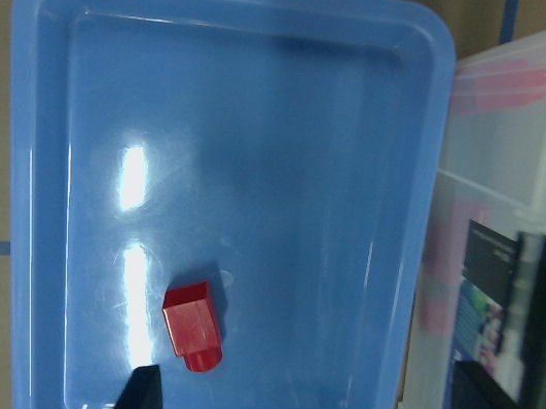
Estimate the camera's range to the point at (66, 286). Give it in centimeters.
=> The point at (66, 286) sits about 32.4 centimetres away.
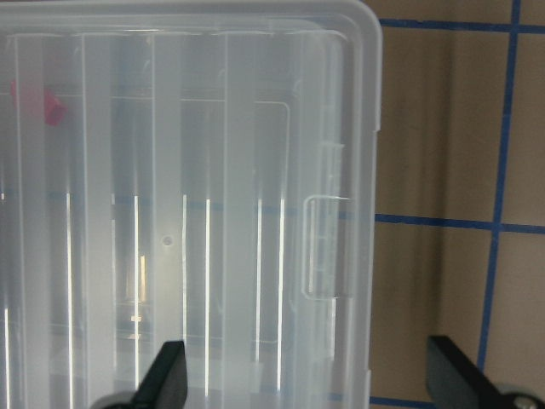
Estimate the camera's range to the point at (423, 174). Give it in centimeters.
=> The point at (423, 174) sits about 48.4 centimetres away.
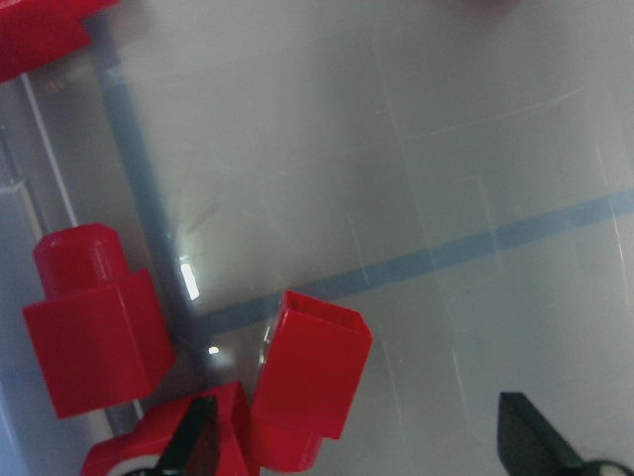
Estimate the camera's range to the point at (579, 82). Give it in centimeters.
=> The point at (579, 82) sits about 18.6 centimetres away.
